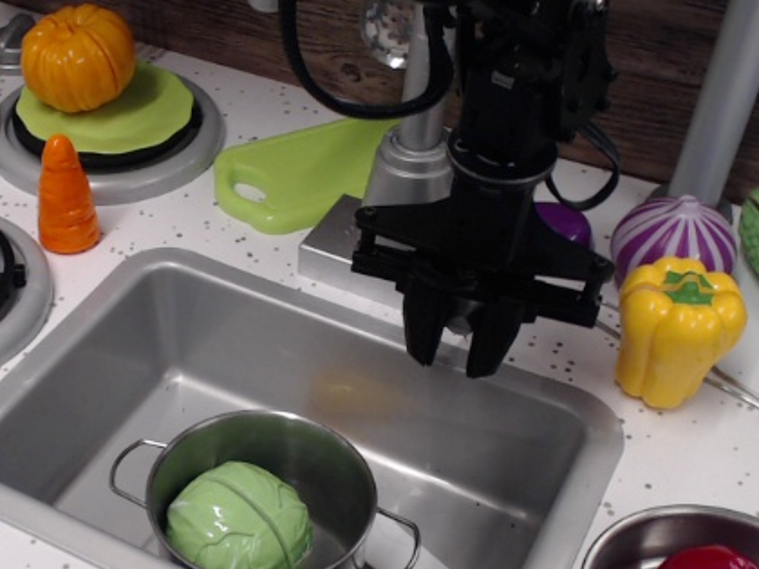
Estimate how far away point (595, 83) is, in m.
0.38
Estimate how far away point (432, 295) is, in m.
0.45
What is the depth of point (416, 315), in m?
0.46
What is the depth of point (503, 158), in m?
0.39
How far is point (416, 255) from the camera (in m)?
0.45
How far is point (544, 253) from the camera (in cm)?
43.2
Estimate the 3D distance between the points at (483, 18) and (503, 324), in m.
0.14
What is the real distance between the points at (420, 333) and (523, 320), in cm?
4.5
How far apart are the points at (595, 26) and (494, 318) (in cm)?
12.8
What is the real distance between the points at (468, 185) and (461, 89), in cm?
3.5
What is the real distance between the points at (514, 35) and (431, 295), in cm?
12.6
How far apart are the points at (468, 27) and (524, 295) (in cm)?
11.1
